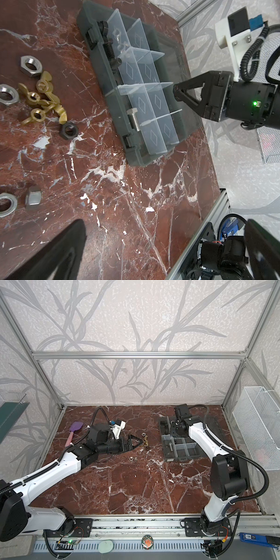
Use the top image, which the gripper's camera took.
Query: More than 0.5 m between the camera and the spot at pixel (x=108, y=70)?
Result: No
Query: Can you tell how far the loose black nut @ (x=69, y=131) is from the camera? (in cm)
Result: 28.2
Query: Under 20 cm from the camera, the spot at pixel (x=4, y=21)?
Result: No
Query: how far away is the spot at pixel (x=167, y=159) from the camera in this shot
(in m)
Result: 0.434
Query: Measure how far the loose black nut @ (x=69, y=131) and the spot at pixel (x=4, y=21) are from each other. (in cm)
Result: 16.2
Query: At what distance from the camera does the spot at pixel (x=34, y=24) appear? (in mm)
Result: 279
